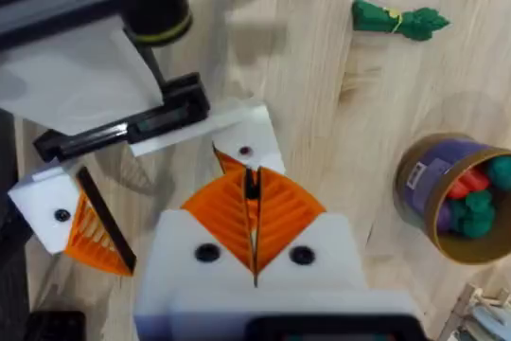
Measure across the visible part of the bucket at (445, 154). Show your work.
Physical size ≈ 13.7 cm
Edges: (448, 257), (485, 144)
Size in the image = √((485 - 448)² + (257 - 144)²) = 119 px
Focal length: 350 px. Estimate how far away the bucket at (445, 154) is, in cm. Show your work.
Depth = focal length × physical size / size in the image = 350 × 13.7 / 119 = 40.3 cm
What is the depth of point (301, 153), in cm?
43.0
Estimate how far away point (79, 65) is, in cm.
13.0
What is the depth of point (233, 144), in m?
0.23
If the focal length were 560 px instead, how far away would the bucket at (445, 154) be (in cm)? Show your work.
Depth = focal length × physical size / size in the image = 560 × 13.7 / 119 = 64.5 cm
